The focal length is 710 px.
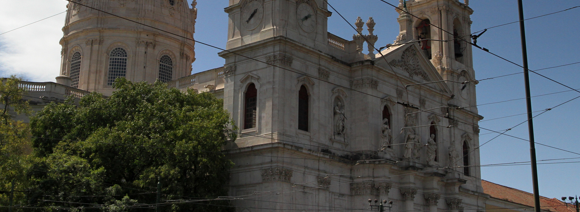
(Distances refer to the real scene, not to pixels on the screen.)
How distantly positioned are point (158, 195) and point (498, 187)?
134 ft

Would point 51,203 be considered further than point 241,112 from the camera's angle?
No

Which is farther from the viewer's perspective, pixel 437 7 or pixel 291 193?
pixel 437 7

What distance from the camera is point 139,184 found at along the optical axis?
29.6 meters

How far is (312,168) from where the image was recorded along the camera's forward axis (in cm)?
3393

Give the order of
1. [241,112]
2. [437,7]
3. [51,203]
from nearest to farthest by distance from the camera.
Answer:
[51,203], [241,112], [437,7]

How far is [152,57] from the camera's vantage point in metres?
55.1

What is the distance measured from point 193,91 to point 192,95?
0.85 m

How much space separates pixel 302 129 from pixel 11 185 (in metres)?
13.6

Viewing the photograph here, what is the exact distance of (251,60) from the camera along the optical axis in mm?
35357

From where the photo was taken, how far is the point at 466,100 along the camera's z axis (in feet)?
157

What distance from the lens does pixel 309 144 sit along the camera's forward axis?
112ft

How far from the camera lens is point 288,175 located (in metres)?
32.4

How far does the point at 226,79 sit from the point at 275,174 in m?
6.41

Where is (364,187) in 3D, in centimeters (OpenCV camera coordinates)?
(372, 405, 3543)

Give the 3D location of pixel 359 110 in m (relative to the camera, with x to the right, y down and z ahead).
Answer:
(3.63, 0.22, 37.05)

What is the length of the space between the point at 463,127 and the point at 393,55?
30.9ft

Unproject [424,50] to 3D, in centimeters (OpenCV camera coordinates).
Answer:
(907, -372, 4820)

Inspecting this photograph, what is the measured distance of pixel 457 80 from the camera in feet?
151

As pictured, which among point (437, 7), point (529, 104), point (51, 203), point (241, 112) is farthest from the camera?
point (437, 7)

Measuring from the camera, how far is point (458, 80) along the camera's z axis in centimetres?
4650

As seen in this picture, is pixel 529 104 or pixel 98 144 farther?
pixel 98 144

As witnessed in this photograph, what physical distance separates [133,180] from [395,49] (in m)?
16.8
